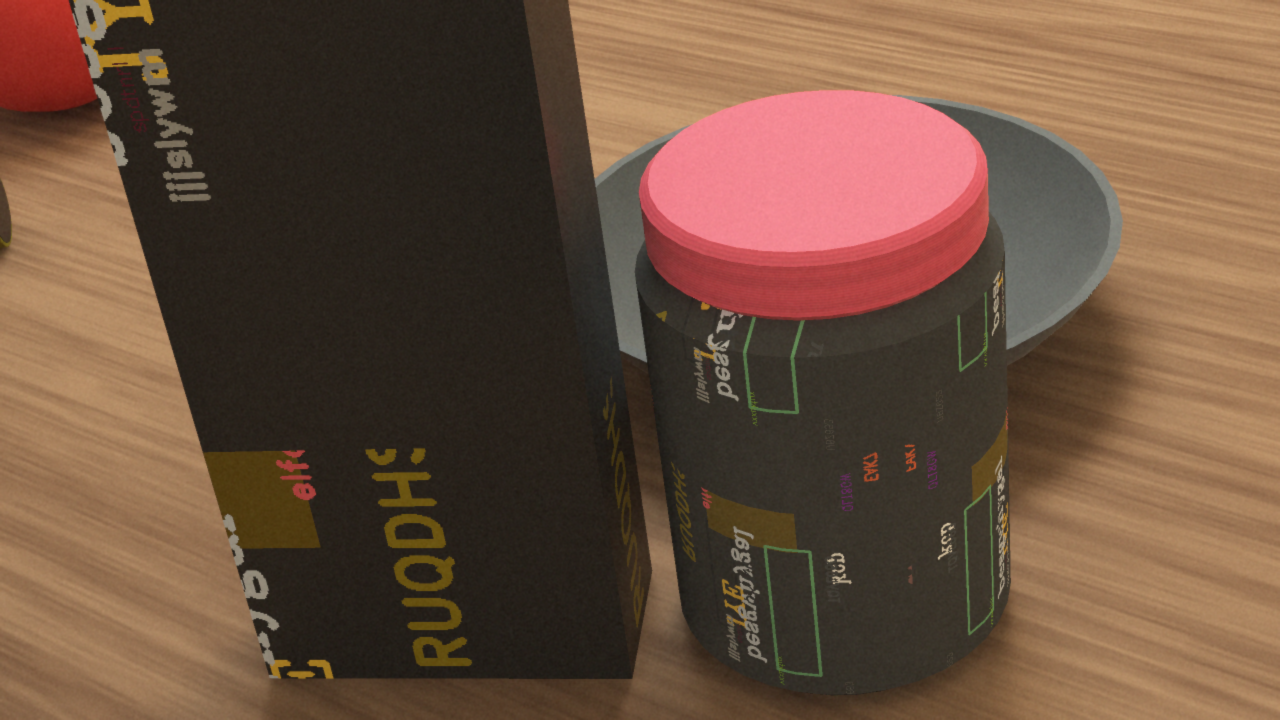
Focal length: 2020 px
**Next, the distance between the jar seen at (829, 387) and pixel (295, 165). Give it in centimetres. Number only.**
10.8

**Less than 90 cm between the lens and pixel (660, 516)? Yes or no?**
yes

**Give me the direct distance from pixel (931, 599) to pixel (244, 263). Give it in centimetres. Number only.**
15.4

